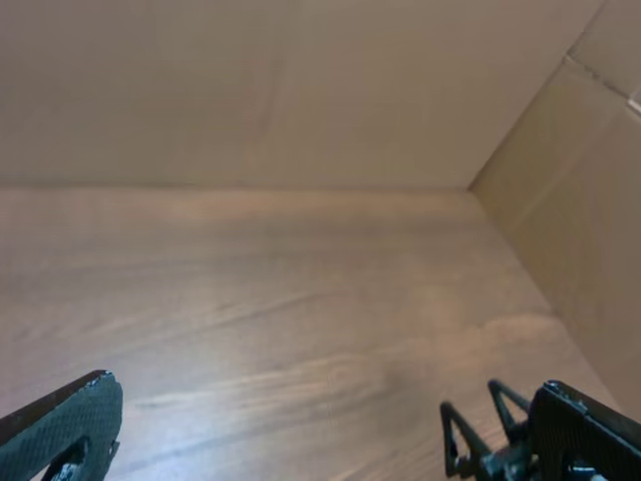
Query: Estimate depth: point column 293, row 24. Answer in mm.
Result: 642 mm
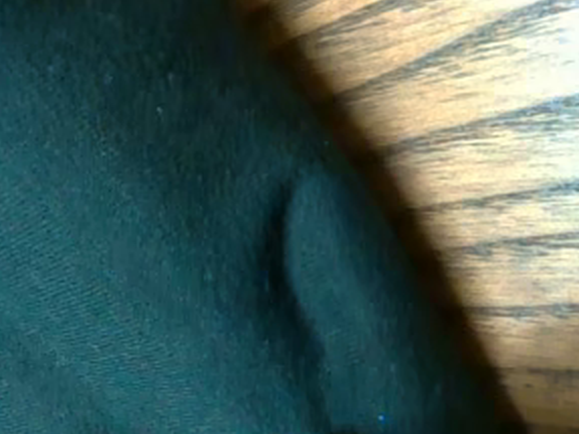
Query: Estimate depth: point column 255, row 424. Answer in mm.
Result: 104 mm
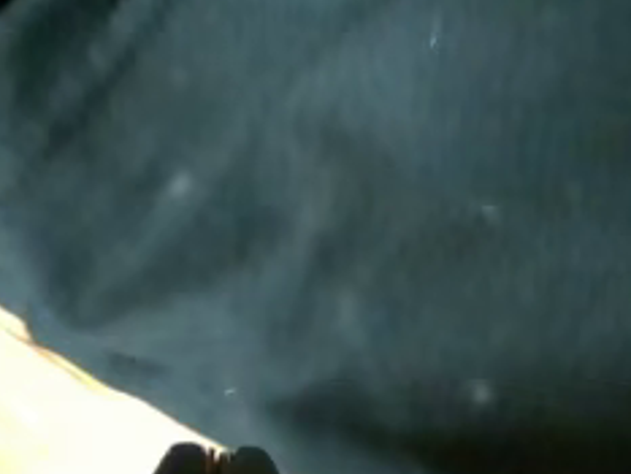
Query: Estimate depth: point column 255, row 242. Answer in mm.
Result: 151 mm
